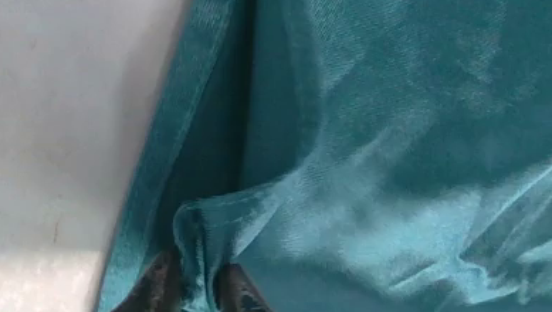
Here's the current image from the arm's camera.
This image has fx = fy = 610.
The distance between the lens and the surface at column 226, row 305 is 0.115m.
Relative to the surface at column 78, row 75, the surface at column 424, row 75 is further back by 0.046m.
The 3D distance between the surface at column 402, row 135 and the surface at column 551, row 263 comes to 0.114m.
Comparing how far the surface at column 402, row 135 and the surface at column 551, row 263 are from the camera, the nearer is the surface at column 402, row 135.
